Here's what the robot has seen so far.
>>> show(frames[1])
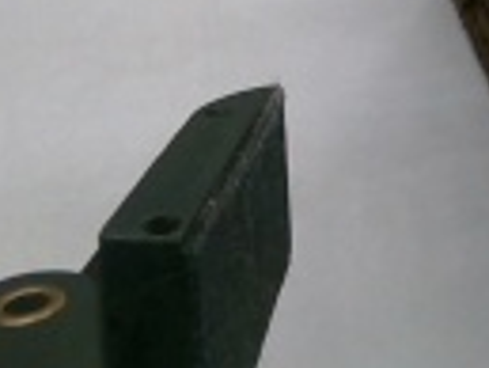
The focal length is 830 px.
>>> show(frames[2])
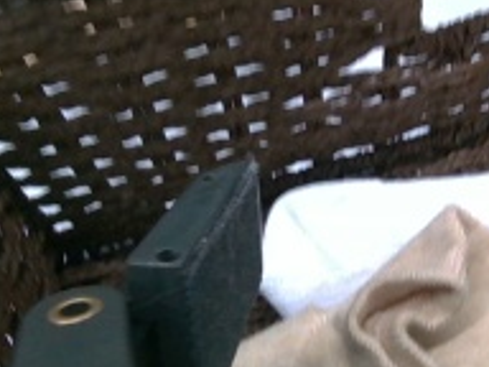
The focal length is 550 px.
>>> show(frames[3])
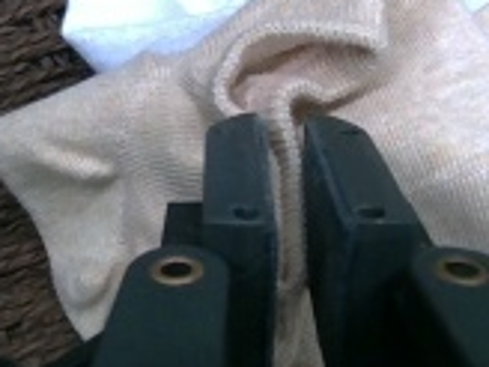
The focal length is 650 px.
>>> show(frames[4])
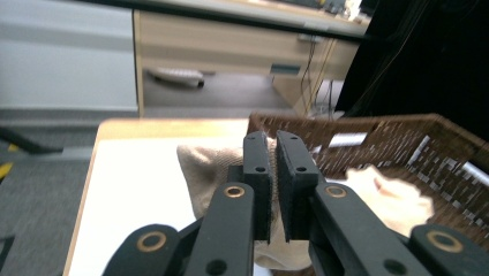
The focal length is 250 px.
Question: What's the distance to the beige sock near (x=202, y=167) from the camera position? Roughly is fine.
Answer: Approximately 112 millimetres.

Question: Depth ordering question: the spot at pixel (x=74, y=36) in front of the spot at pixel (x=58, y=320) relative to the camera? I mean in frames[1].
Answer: No.

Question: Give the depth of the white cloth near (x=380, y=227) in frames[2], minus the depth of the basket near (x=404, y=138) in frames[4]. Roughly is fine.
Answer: -262 millimetres.

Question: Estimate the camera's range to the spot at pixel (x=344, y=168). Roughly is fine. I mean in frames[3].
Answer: Approximately 84 millimetres.

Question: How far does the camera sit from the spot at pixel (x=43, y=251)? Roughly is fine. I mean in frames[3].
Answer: Approximately 153 millimetres.

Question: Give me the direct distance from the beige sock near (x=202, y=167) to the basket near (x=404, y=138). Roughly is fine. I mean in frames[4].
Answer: Approximately 470 millimetres.

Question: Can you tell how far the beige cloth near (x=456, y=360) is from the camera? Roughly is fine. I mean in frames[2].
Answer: Approximately 126 millimetres.

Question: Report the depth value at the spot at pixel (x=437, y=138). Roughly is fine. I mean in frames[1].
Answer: Approximately 286 millimetres.

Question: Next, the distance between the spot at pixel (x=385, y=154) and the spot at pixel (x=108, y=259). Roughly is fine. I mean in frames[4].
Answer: Approximately 469 millimetres.

